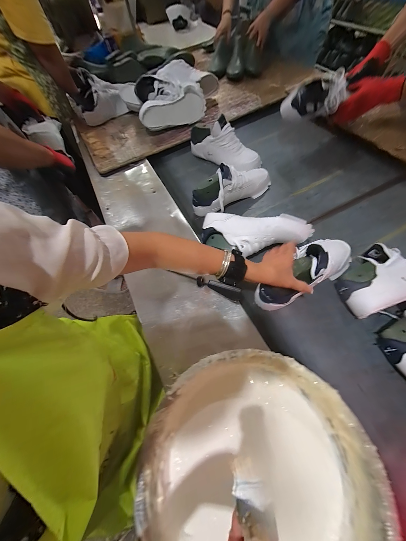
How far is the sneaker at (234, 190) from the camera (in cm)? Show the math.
Edge pixels: (191, 201), (267, 170)
Actual size across the view ~ 26.6 cm
Size in pixels = sqrt((267 - 191)**2 + (201 - 170)**2) = 82 px
Focal length ~ 180 px
Depth = focal length * actual size / size in pixels = 180 * 26.6 / 82 = 58.4 cm
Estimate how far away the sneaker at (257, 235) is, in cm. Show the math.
Edge pixels: (201, 234), (311, 236)
Actual size across the view ~ 30.6 cm
Size in pixels = sqrt((311 - 201)**2 + (236 - 234)**2) = 110 px
Depth = focal length * actual size / size in pixels = 180 * 30.6 / 110 = 50.1 cm
